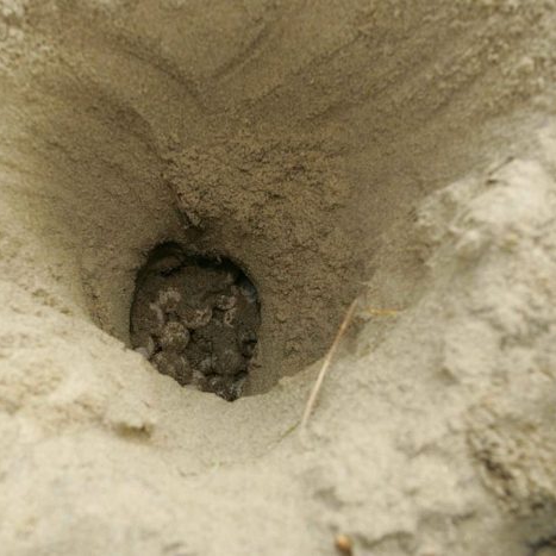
In the real world, how wide is the dark opening at bottom of hole at x=195, y=319? Roughly is fine.
Answer:
Roughly 10 cm
Checking: how far is the thin stick at x=326, y=366 from my camera right now? Roughly is fine.
Answer:
Roughly 40 cm
